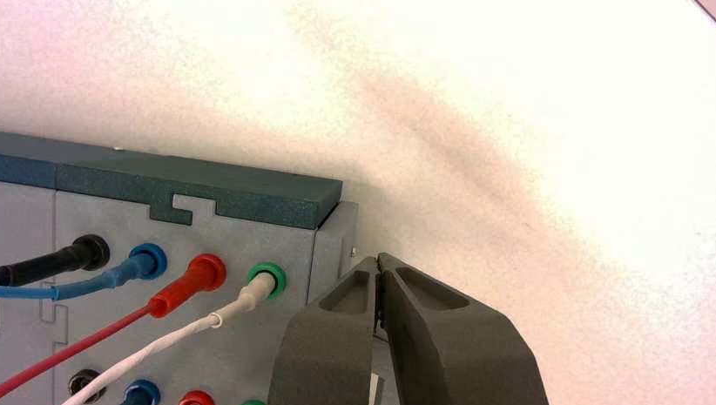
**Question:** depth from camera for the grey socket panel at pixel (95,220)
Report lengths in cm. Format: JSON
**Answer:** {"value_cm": 14.4}

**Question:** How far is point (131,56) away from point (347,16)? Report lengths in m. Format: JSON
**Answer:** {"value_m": 0.132}

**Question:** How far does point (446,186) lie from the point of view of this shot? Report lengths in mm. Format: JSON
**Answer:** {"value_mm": 216}

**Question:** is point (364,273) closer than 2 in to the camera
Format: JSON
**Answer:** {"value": false}

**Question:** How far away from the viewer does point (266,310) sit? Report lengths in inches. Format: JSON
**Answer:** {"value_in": 5.6}

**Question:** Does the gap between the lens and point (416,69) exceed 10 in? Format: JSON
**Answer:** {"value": false}

